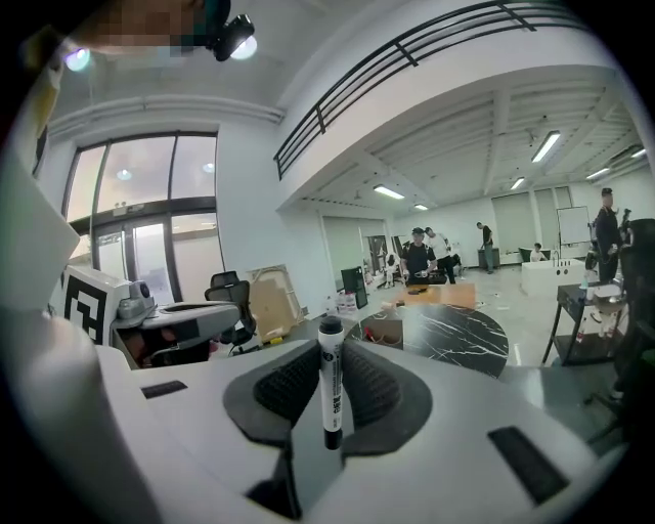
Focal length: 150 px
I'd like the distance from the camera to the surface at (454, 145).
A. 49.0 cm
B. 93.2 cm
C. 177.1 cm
C. 177.1 cm
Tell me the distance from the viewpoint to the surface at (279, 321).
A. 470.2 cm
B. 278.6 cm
B. 278.6 cm
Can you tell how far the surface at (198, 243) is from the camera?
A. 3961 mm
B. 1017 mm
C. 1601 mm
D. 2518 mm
D. 2518 mm
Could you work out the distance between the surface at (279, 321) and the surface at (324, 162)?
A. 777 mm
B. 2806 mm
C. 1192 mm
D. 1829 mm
B. 2806 mm
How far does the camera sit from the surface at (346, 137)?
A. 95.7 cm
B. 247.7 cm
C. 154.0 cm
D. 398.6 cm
C. 154.0 cm
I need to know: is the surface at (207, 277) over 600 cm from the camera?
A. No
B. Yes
A. No
